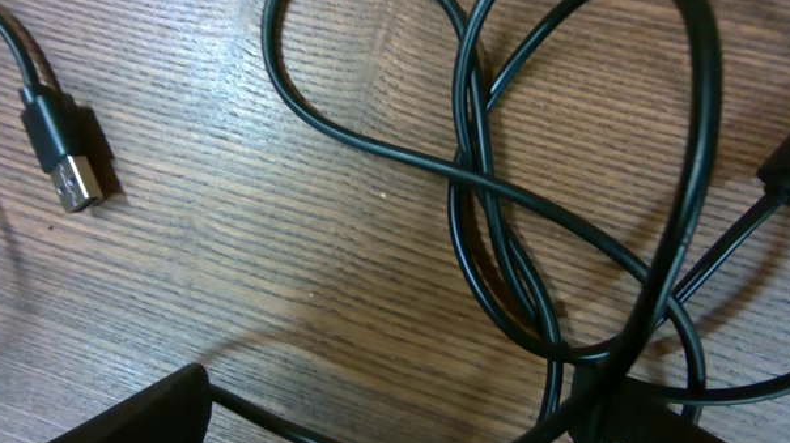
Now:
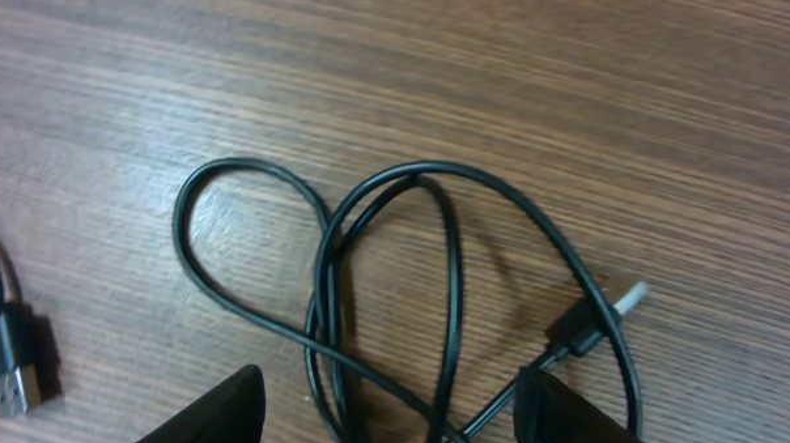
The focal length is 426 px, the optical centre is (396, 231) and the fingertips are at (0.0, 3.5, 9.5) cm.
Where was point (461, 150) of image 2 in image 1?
out of view
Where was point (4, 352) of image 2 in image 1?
[52, 138]
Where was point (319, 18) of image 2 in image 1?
out of view
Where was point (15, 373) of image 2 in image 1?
[68, 161]
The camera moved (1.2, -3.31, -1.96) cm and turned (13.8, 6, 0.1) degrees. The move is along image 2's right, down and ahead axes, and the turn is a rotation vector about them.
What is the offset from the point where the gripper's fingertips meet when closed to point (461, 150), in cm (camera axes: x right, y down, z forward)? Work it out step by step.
Same point in image 1: out of view, so can't triangulate
Depth ≈ 13.7 cm
Right of the camera = (x − centre x) × depth / focal length = (461 − 396) × 13.7 / 426 = 2.1 cm
Down from the camera = (y − centre y) × depth / focal length = (150 − 231) × 13.7 / 426 = -2.6 cm
From the fingertips = (right, down, depth) − fingertips = (2.1, -2.6, 13.7) − (0.0, 3.5, 9.5) = (2.1, -6.1, 4.2) cm
Would the fingertips close on that exact spot? no
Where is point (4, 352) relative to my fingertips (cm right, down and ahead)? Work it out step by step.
Same point in image 1: (52, 138)
Lens distortion: small
Corrected for the turn = (52, 138) rotated by (-13.8, -6, -0.1) degrees = (-19, 239)
Disparity in y = 239 − 352 = -113 px
Pixels from centre = 239 − 231 = 8 px
Depth = (focal length × move down − pixels from centre × move ahead) / disparity = (426 × (-3.31) − 8 × (-1.96)) / (-113) = (-1410.06 − (-15.68)) / (-113) = -1394.38 / (-113) = 12.3 cm
Right of the camera ≈ -11.5 cm
Down from the camera ≈ 3.5 cm
From the fingertips = (right, down, depth) − fingertips = (-11.5, 3.5, 12.3) − (0.0, 3.5, 9.5) = (-11.5, 0.0, 2.8) cm
Would the fingertips close on that exact spot? no
